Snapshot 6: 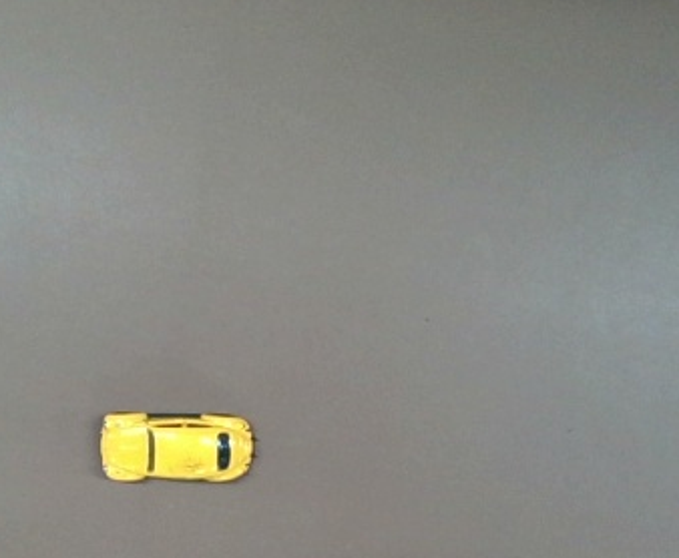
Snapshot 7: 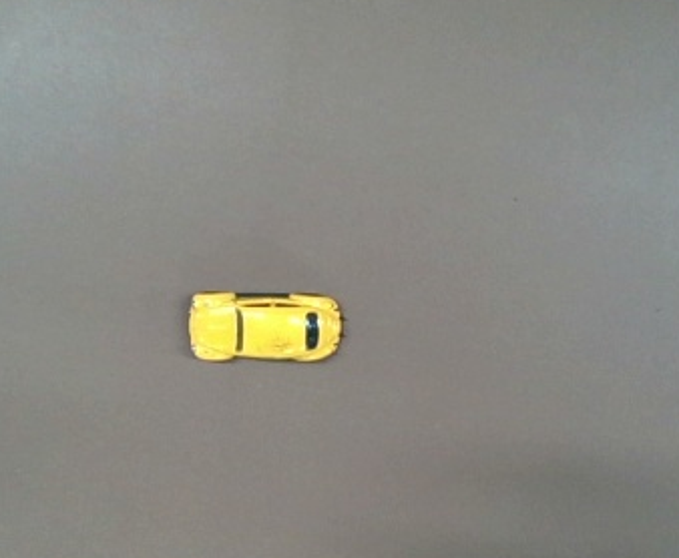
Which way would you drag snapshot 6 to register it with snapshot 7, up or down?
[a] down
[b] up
b
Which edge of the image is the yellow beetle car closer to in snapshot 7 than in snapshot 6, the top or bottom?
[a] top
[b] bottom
a
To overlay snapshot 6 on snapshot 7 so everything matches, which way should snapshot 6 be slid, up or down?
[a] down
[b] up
b
